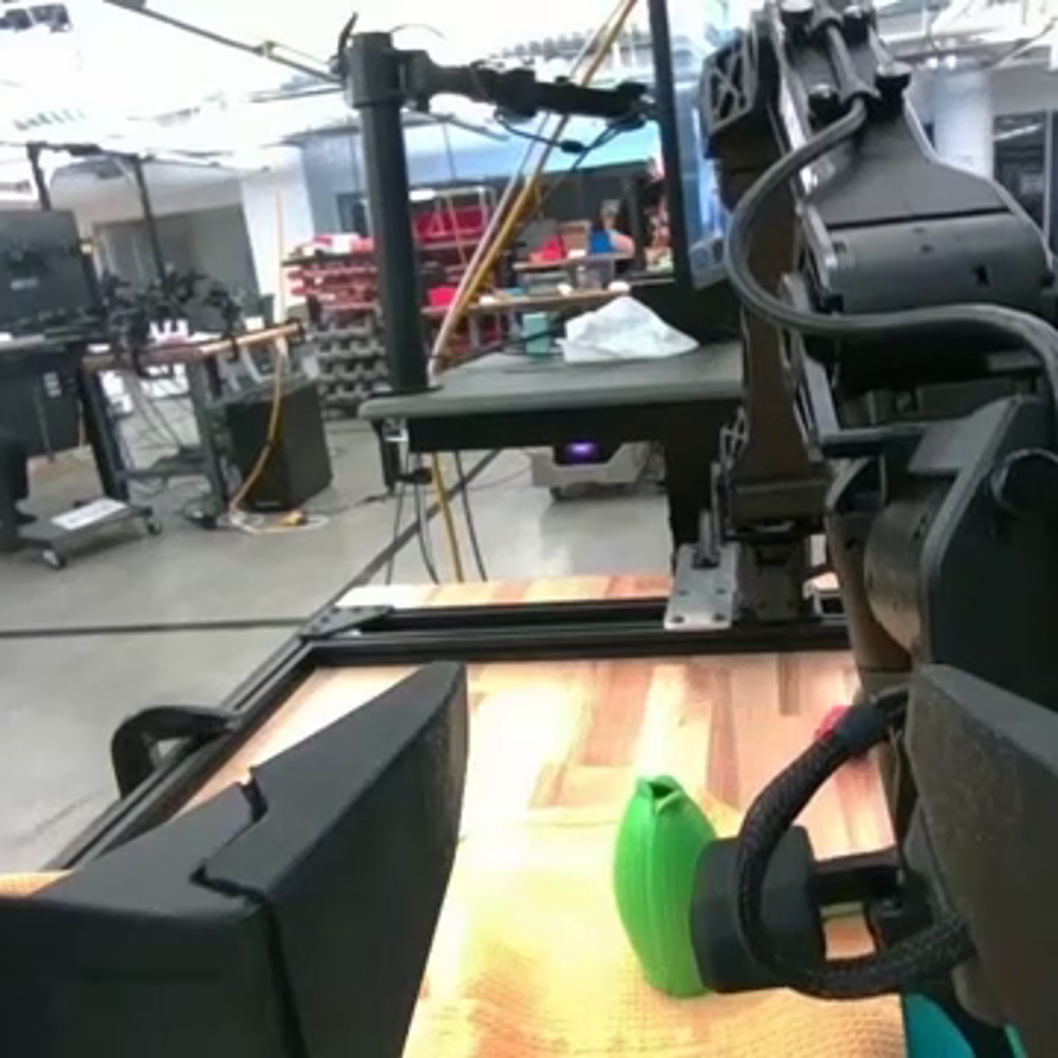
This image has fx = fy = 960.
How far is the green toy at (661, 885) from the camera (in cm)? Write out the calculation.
Physical size ≈ 8.7 cm
Opposite edges: (654, 984), (670, 779)
Size in the image = √((670 − 654)² + (984 − 779)²) = 206 px
Distance from the camera = focal length × physical size / size in the image = 960 × 8.7 / 206 = 40.5 cm
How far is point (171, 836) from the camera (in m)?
0.065
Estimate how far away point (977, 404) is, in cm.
25.4
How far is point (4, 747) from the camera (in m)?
2.687
